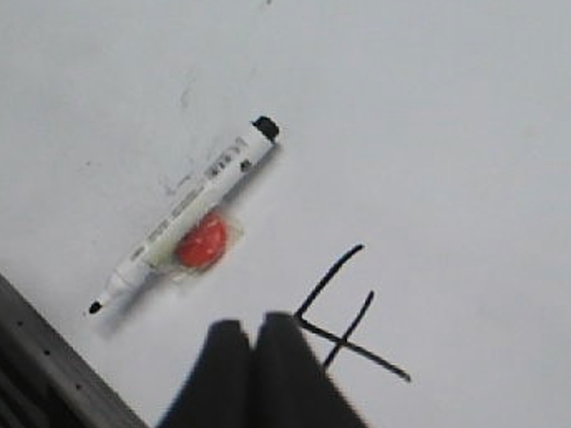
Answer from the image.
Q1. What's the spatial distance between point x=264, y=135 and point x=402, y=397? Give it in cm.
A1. 14.1

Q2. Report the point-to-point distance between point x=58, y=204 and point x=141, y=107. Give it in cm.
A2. 7.7

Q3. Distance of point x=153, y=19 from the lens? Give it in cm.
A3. 48.9

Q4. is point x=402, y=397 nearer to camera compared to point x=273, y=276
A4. yes

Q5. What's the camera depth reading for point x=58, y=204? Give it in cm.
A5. 47.9

